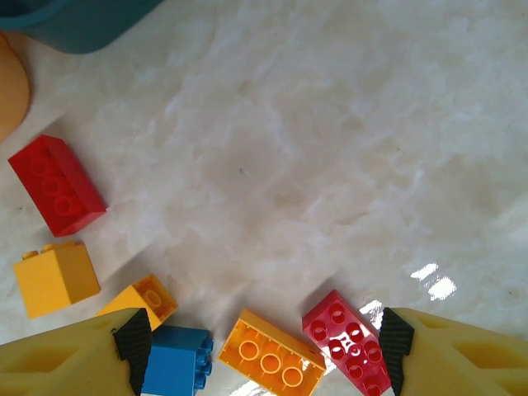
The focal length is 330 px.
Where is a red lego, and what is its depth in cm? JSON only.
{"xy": [52, 175], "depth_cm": 21.7}
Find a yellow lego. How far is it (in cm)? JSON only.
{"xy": [55, 276], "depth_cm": 20.8}
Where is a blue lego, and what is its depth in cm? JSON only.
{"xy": [180, 366], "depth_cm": 20.2}
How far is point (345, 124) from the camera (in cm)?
22.0
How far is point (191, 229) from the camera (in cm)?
23.2
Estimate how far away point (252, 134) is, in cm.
22.6
